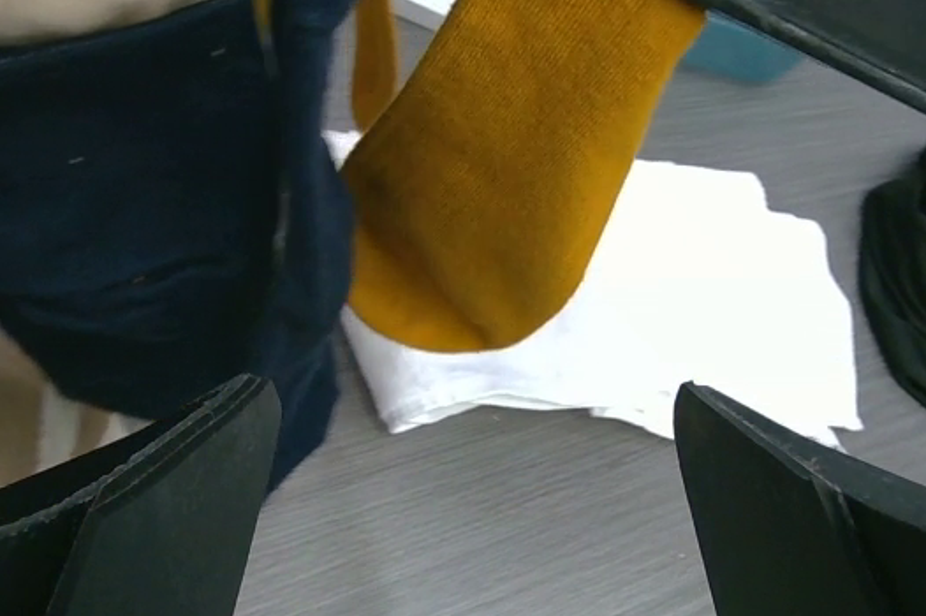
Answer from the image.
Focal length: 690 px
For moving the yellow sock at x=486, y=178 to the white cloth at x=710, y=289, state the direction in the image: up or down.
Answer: Down.
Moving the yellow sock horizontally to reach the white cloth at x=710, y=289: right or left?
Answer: Right.
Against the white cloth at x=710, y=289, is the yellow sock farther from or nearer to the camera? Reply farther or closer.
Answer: Closer.
